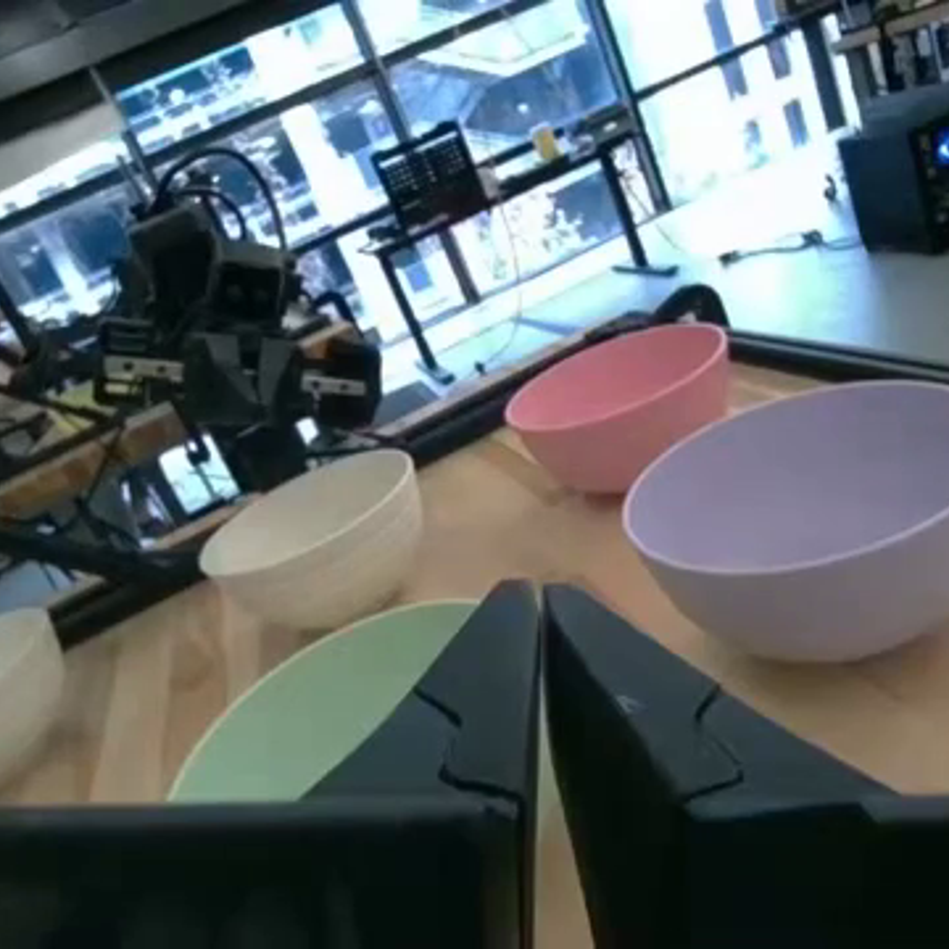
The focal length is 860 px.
What's the range from the camera to the mint green bowl at x=301, y=720 in cm? Digits only. 35.3
For the fingers to point straight at the mint green bowl at x=301, y=720, how much horizontal and vertical travel is needed in cm? Digits only. Count right and down as positive. -8.3, 16.4
